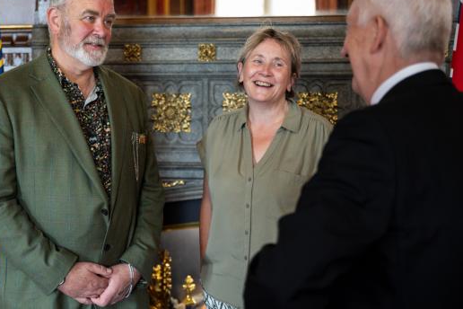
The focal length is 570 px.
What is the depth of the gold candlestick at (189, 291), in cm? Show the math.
Edges: (188, 274), (189, 305)
True size ≈ 15.2 cm
Size in the image = √((189 - 188)² + (305 - 274)²) = 31 px
Depth = focal length × true size / size in the image = 570 × 15.2 / 31 = 279.5 cm
